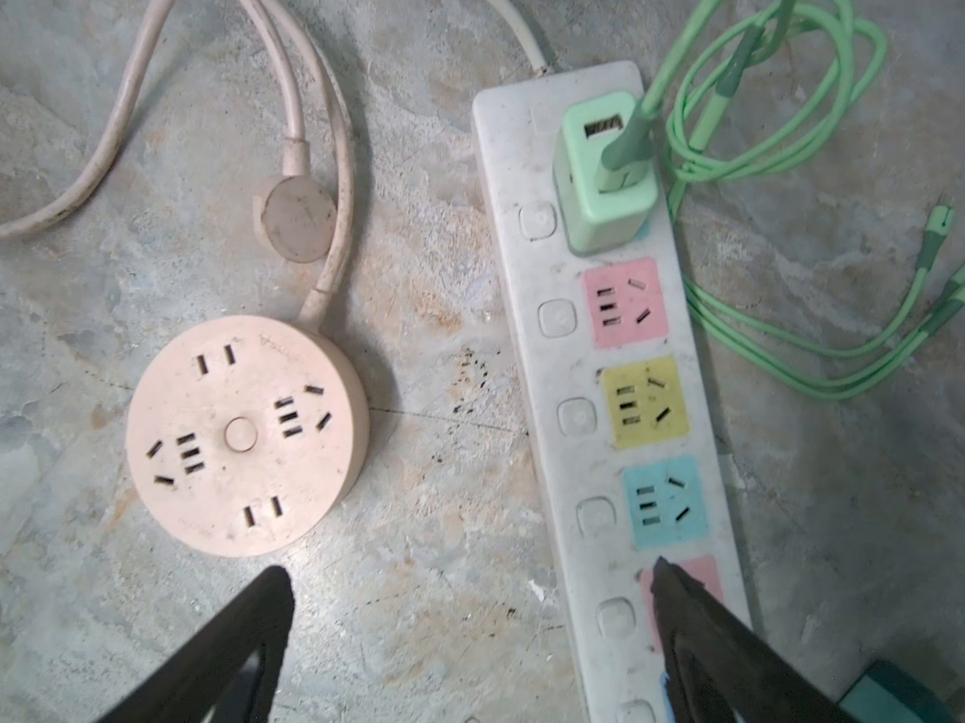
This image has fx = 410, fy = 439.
If the wrist camera were aimed at the white power strip at 513,157, which way should it pan to aim at the round pink socket at 243,431, left or right?
1. right
2. left
2

If the white power strip at 513,157 were pulled directly toward the round pink socket at 243,431, would it move to the right or left in the image?
1. left
2. right
1

For 'the gripper does not have the green charger plug at 597,173 on its ___ side' to be accurate in the camera view, which word goes in the blank, left or right?
1. left
2. right
1

